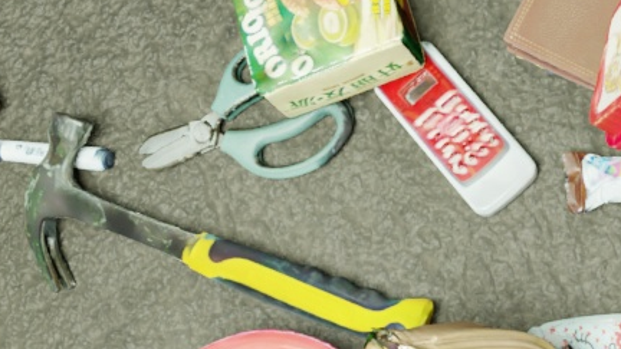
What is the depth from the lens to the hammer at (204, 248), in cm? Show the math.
Edges: (52, 119), (434, 318)
True size across the line of sight ~ 31.1 cm
Size in the image = sqrt((434 - 52)**2 + (318 - 119)**2) = 431 px
Focal length ~ 1320 px
Distance = focal length * true size / size in the image = 1320 * 31.1 / 431 = 95.2 cm
